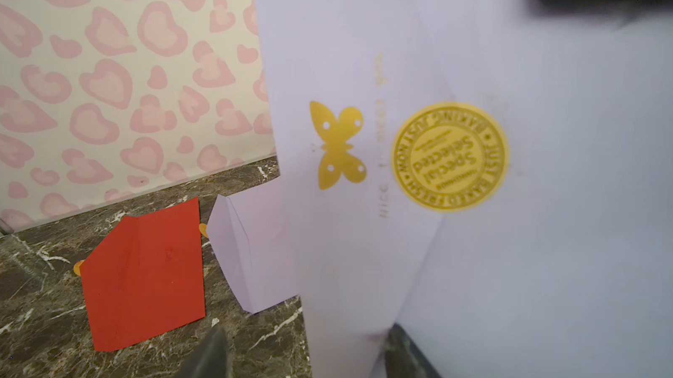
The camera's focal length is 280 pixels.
In the image, to point at the round gold seal at (449, 157), up or down for the end effector?
=> Shift up, then it points at the round gold seal at (449, 157).
How far away does the round gold seal at (449, 157) sit from the point where this was shot?
=> Looks like 2.6 inches.
left or right to line up w/ the round gold seal at (449, 157)?
=> I'm going with right.
